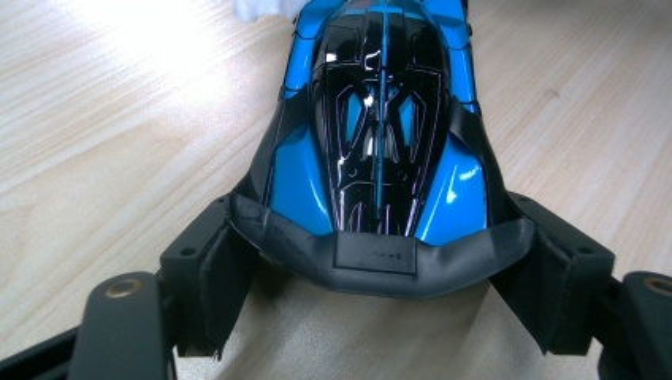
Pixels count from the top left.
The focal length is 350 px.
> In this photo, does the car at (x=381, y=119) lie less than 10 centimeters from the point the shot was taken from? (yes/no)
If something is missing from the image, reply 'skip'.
Yes.
